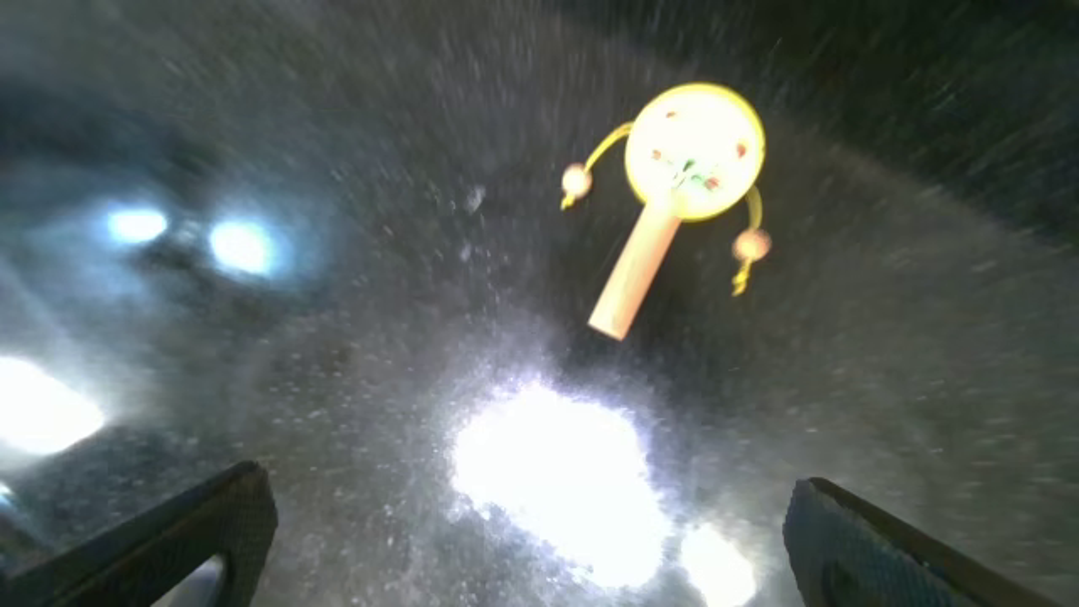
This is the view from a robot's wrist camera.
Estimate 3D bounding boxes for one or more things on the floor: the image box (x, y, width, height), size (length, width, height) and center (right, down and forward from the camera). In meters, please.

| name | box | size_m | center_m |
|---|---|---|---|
| wooden rattle drum | [563, 83, 207, 258] | [0.081, 0.073, 0.015] | [0.048, -0.035, 0.205] |

